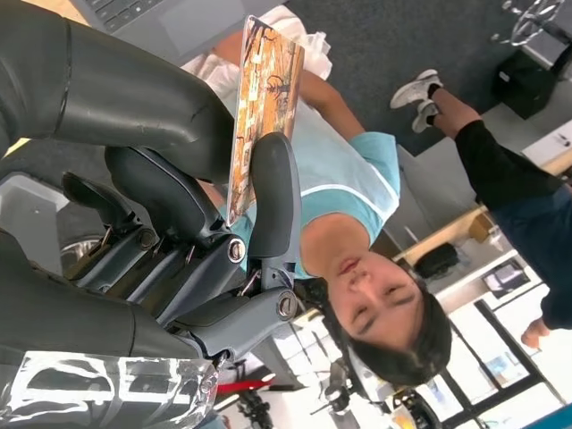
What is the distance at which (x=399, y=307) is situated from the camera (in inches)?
24.88

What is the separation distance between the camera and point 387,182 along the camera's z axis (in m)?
0.85

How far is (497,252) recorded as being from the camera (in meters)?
2.64

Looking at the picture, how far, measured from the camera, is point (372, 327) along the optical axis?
2.076 feet

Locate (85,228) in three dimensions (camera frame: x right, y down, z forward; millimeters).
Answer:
(-1041, 71, 1909)

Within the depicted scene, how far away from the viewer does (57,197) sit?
164.9 centimetres

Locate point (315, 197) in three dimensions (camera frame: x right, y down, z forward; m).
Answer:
(0.056, -0.035, 0.788)

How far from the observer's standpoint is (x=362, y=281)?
65.4 cm

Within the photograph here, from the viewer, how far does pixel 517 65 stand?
2552mm

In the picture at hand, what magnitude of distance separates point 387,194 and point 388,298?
0.893 feet

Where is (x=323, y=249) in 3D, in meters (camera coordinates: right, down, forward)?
(0.071, 0.069, 0.754)

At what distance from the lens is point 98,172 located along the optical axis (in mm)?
1676

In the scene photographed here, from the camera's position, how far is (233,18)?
1.922ft
